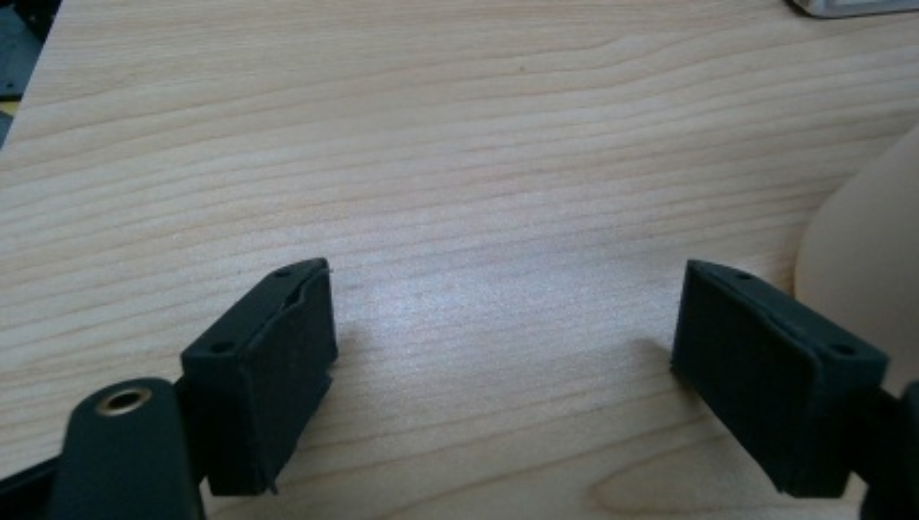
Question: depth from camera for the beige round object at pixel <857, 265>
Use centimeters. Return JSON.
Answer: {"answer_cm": 9.3}

